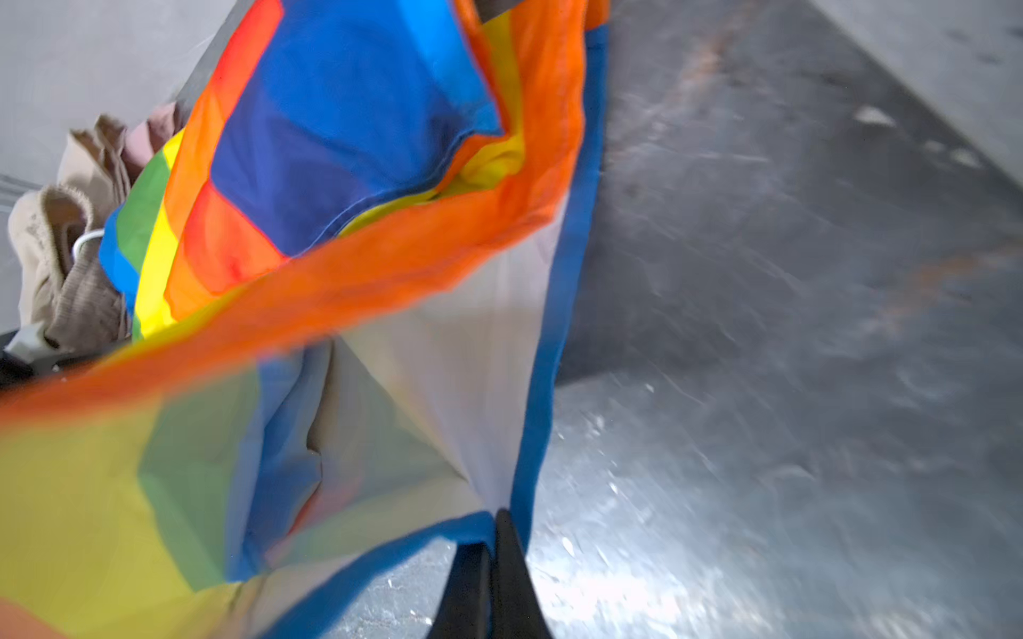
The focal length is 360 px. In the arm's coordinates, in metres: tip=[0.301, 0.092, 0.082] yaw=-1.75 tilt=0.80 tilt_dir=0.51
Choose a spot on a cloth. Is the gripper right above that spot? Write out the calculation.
Cloth: at (333, 165)
Spot straight below the gripper: (582, 460)
Error right in the image ≈ -0.119 m
Error up in the image ≈ 0.141 m
Image right, in the arm's axes = (cos(yaw), sin(yaw)) = (cos(-1.75), sin(-1.75)) = (-0.178, -0.984)
Image up, in the arm's axes = (-sin(yaw), cos(yaw)) = (0.984, -0.178)
Move = error right × image right + error up × image up = -0.119 × (-0.178, -0.984) + 0.141 × (0.984, -0.178) = (0.160, 0.092) m
Goal = tip + move = (0.301, 0.092) + (0.160, 0.092) = (0.461, 0.184) m
Length of the move = √(0.160² + 0.092²) = 0.185 m
Lined up (within 0.02 m)? 0.185 ≥ 0.02, so no
